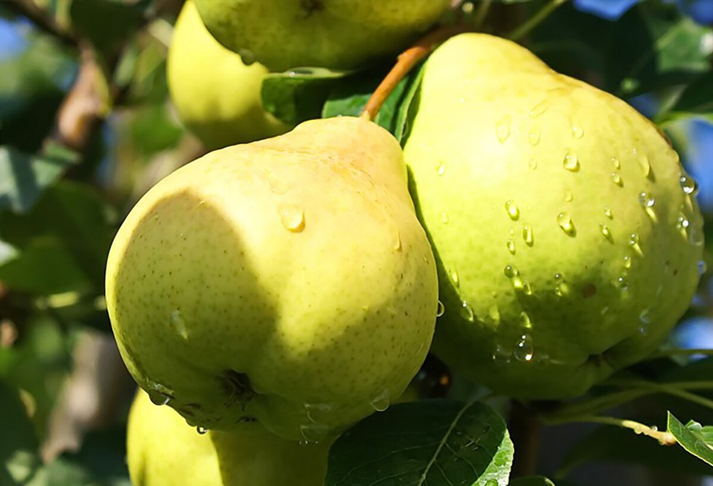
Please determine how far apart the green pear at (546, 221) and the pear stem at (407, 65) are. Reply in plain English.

~64 mm

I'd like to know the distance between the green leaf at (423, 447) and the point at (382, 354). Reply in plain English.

I get 44 mm.

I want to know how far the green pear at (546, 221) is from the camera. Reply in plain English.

I'd say 335 mm.

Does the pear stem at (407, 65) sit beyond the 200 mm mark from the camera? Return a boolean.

True

